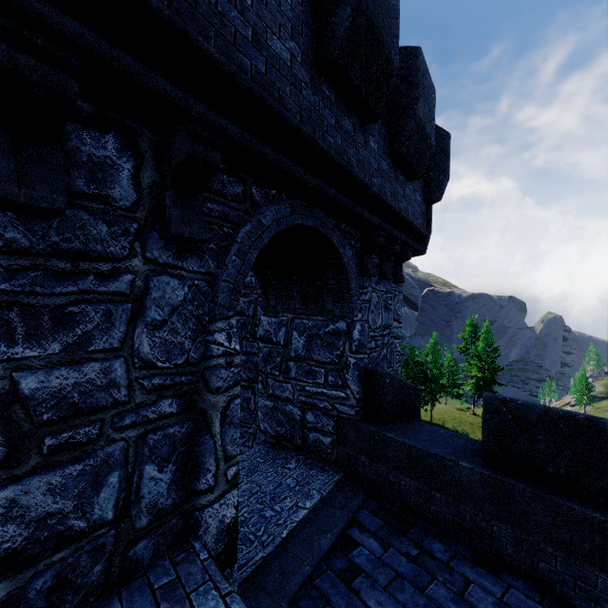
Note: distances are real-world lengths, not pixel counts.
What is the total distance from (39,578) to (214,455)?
48.6 inches

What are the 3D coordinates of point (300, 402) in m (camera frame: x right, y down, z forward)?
(-0.07, 1.96, 6.06)

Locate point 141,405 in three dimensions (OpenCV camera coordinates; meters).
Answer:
(-1.27, 0.79, 2.37)

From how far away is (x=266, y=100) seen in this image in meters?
2.67

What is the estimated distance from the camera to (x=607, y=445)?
10.4ft

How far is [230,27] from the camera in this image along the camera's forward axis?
2.39m

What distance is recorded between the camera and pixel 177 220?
2.39 m

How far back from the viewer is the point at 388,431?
493 centimetres

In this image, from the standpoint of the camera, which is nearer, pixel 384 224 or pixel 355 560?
pixel 355 560

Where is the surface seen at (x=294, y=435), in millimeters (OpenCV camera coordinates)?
(-202, 2661, 6148)

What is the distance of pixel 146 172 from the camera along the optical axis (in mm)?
2361

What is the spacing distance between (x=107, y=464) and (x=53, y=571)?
63 centimetres

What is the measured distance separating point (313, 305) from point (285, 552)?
3720mm

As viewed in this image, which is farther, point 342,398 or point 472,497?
point 342,398

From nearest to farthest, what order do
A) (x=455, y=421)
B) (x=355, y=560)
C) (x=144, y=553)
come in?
(x=144, y=553) → (x=355, y=560) → (x=455, y=421)

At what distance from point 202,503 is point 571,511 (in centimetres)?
376

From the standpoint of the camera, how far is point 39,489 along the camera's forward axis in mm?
1859

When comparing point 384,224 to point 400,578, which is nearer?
point 400,578

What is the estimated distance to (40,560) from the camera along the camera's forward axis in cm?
187

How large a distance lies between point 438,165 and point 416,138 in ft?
9.00

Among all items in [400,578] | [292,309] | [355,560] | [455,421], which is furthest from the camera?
[455,421]

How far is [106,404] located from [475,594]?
4.22 metres

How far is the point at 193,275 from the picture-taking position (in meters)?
2.73
